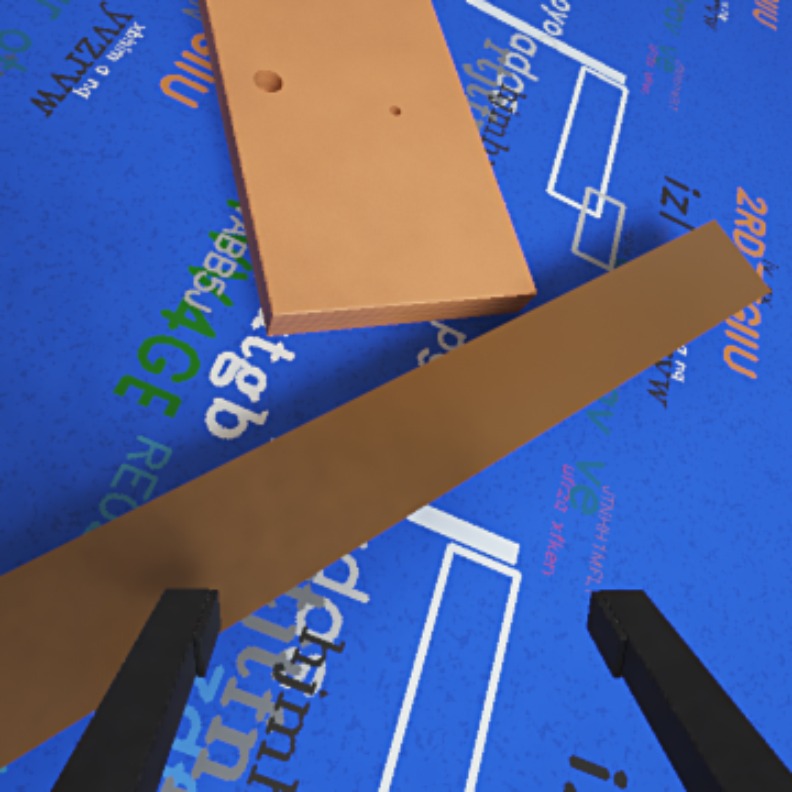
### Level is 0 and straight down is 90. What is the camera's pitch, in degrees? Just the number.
61

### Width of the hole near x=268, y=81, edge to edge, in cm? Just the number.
1.0

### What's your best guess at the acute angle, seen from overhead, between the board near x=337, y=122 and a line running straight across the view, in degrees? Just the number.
75

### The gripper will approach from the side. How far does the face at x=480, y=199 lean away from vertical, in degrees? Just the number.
90

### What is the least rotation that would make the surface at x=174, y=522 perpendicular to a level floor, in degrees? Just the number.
90

